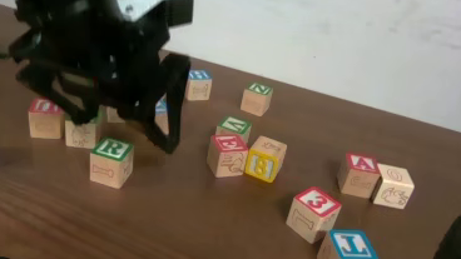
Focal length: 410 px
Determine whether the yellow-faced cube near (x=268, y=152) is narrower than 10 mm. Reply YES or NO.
NO.
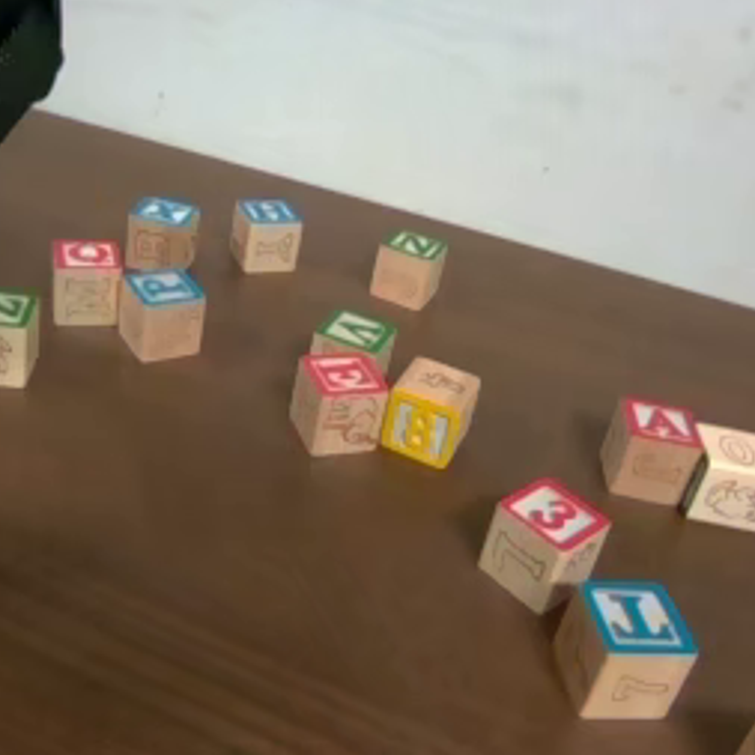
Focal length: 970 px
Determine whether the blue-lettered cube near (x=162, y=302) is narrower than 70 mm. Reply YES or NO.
YES.
